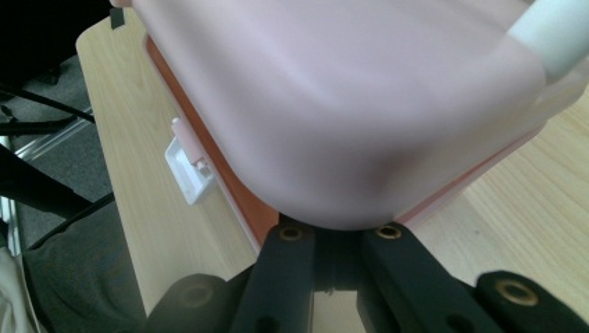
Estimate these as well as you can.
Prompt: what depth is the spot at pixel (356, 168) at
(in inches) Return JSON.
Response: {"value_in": 2.9}

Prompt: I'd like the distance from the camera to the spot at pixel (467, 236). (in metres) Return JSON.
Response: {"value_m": 0.240}

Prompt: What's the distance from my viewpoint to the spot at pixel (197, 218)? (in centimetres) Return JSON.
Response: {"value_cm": 29.5}

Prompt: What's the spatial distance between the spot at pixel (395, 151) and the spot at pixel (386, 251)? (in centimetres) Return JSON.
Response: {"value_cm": 2.3}

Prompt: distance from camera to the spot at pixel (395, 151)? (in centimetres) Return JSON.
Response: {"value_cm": 7.0}

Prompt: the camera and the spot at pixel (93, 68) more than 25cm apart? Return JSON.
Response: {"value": true}

